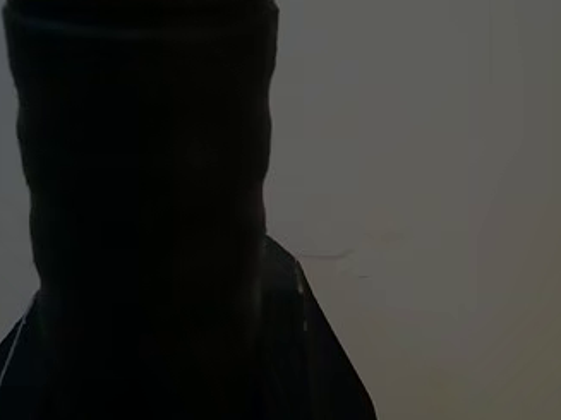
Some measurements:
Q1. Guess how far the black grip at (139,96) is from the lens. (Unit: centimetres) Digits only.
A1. 5.6

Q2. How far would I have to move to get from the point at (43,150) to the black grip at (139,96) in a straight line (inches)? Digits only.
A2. 0.4

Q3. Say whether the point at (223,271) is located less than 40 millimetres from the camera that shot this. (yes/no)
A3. no

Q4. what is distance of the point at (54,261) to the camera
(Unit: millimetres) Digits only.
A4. 64

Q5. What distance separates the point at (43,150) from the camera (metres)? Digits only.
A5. 0.059

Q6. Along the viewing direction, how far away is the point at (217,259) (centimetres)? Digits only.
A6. 6.5

